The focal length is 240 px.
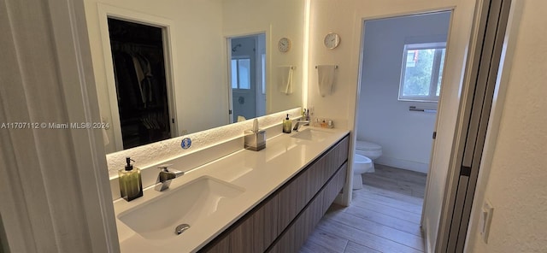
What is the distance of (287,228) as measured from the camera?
58.4 inches

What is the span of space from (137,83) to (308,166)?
1.13 m

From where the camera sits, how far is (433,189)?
1.99 m

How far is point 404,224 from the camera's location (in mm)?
2379

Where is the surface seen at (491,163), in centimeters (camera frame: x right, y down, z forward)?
(68, 12, 75)

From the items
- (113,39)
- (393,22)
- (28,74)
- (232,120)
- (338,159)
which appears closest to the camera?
(28,74)

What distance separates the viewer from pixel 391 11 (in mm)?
2121

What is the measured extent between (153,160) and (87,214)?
0.90 meters

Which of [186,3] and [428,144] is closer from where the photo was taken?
[186,3]

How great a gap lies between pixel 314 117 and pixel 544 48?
2.19 meters

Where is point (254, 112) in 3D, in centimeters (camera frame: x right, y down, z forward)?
(-16, -12, 205)

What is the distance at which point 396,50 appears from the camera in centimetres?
347

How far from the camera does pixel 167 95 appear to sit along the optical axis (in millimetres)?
1331

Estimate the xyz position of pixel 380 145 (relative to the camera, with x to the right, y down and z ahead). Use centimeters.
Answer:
(170, 31, 384)

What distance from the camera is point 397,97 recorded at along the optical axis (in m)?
3.59

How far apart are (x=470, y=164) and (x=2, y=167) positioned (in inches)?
63.5

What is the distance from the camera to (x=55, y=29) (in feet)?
1.13

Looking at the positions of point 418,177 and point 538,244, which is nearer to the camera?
point 538,244

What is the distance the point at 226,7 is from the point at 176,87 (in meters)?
0.67

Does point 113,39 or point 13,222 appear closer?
point 13,222

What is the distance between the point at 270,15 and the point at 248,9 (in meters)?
0.36

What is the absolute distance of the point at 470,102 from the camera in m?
1.18

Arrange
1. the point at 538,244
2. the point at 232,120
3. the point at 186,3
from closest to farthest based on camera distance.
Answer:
the point at 538,244, the point at 186,3, the point at 232,120
